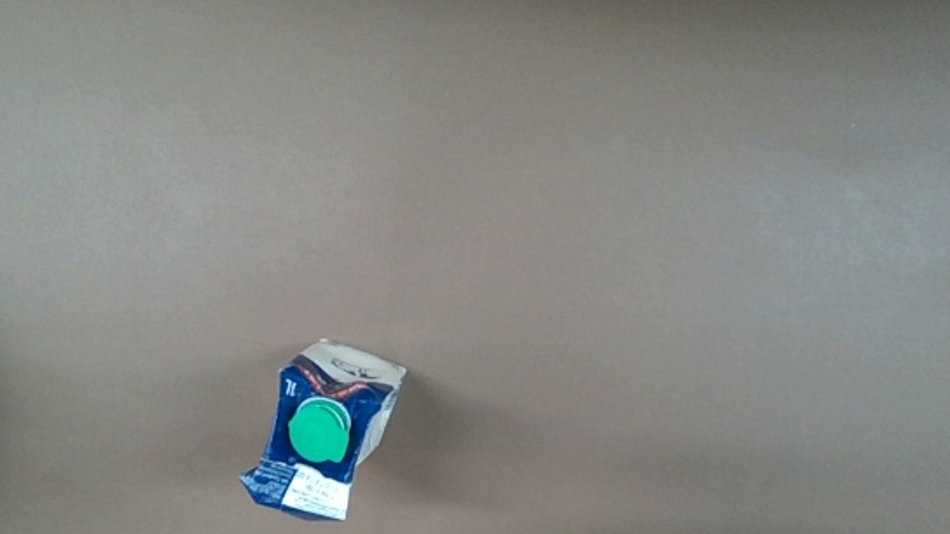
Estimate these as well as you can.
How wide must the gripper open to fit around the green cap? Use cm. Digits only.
3.3
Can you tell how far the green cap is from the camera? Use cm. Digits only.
36.2
